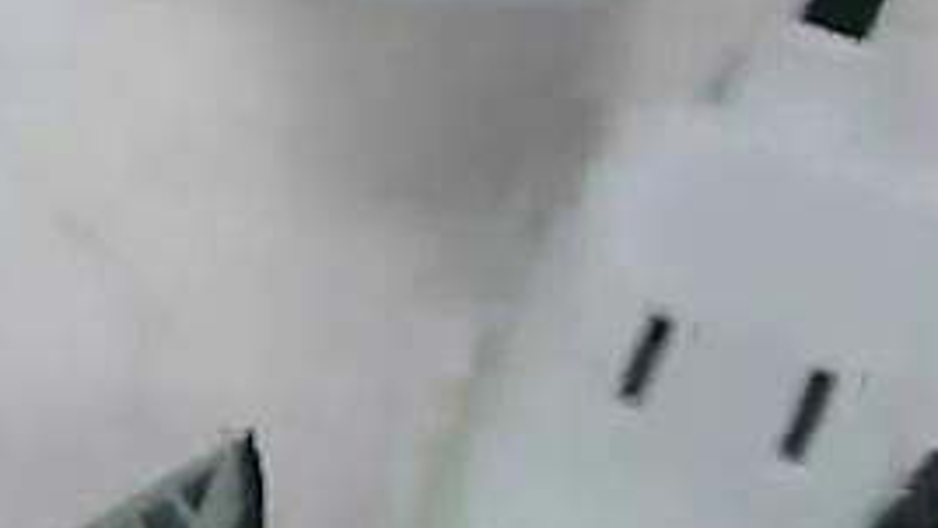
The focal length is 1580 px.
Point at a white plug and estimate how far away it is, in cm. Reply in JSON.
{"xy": [701, 400], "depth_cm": 11.1}
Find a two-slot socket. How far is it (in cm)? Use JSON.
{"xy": [649, 351], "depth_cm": 11.1}
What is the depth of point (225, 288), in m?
0.13
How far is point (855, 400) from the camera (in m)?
0.11
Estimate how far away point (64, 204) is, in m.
0.13
